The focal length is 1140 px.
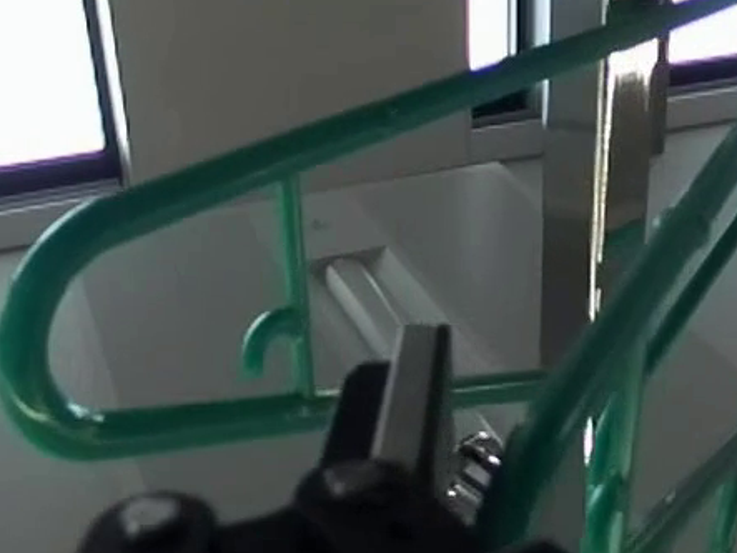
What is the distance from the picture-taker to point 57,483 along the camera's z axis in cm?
252.4

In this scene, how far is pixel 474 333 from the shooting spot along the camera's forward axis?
85.35 inches

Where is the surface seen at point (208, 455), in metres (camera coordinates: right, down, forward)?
(-0.247, 0.284, 1.882)

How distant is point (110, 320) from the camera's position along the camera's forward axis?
7.609 feet

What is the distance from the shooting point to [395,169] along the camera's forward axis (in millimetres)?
3925

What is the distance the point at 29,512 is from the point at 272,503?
2.867 ft

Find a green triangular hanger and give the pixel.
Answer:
(398, 115)

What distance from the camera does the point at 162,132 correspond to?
11.950ft

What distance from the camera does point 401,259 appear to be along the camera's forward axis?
2474 millimetres

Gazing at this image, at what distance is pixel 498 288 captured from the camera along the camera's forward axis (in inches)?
91.31

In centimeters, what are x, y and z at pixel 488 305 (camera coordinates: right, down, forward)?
(24.4, 5.7, 226.3)

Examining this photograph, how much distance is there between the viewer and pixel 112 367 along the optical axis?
7.081ft
